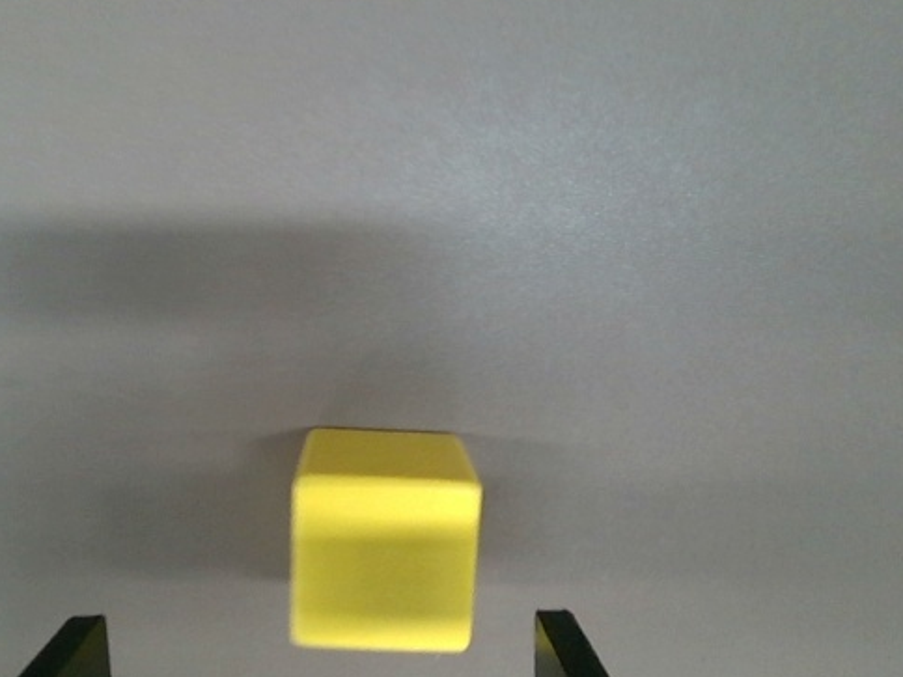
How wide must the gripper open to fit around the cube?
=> About 5.0 centimetres.
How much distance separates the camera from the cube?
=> It's about 19.2 centimetres away.
